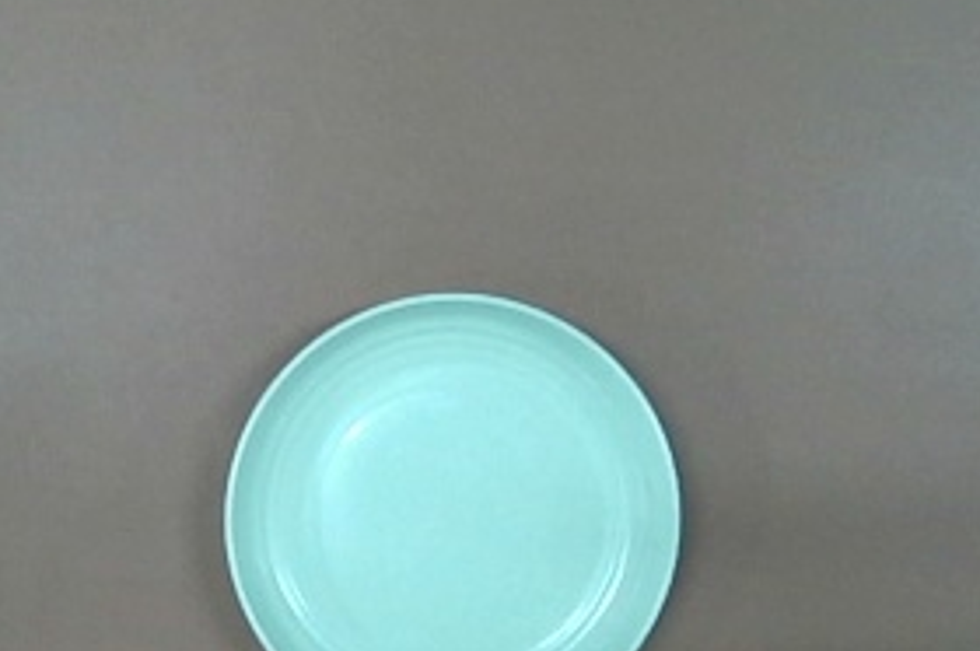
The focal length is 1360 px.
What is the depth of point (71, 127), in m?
0.60
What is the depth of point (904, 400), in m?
0.60
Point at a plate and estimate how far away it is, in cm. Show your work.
Position in the image: (449, 512)
Edge pixels: (225, 519), (680, 519)
Apparent size = 680 - 225 = 455 px
Real size ≈ 19.9 cm
Distance = focal length · real size / apparent size = 1360 · 19.9 / 455 = 59.5 cm
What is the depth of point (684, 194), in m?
0.60
